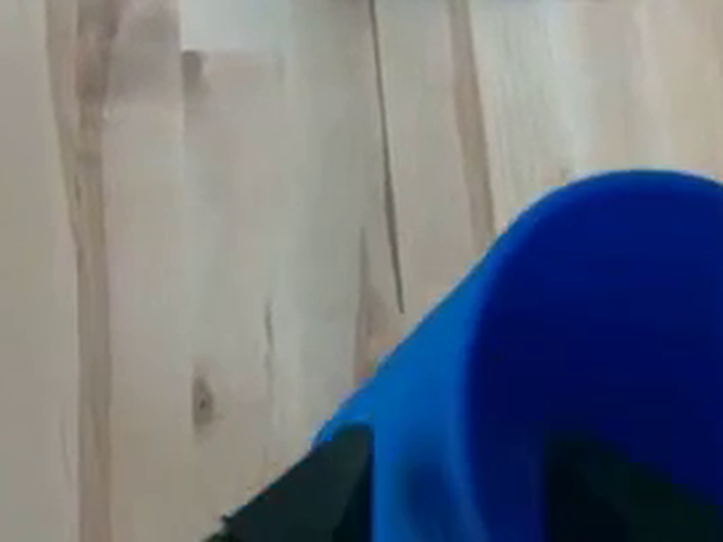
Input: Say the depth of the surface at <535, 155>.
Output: Approx. 386 millimetres
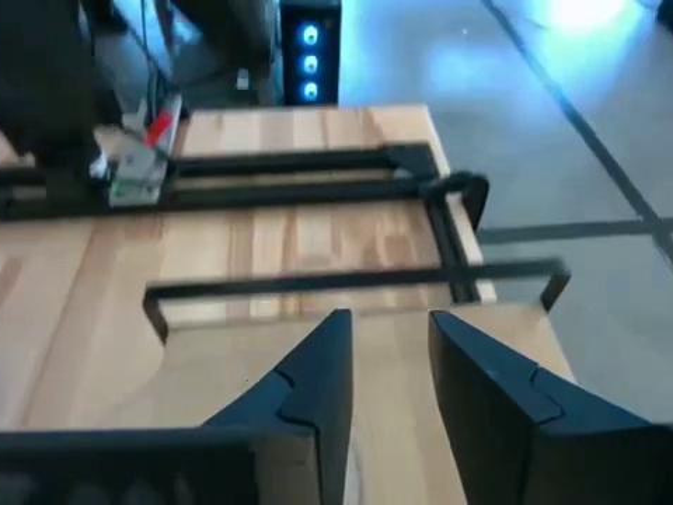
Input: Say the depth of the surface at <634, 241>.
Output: Approx. 1509 millimetres
